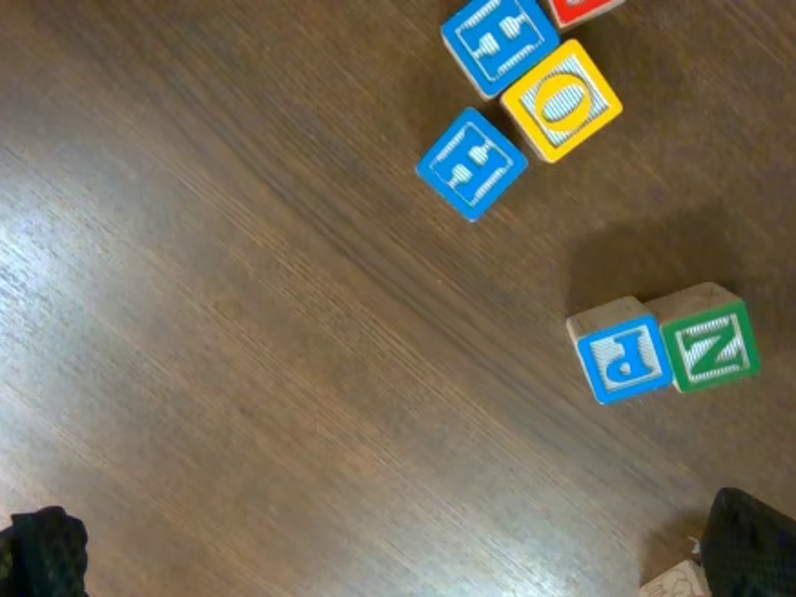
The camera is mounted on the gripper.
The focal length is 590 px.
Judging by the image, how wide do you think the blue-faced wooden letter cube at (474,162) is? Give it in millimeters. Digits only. 29
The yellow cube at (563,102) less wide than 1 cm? No
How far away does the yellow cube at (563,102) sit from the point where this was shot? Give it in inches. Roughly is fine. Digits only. 8
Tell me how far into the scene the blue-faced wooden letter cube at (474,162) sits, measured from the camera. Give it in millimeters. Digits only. 215
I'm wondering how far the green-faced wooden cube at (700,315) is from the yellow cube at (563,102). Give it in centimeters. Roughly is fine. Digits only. 9
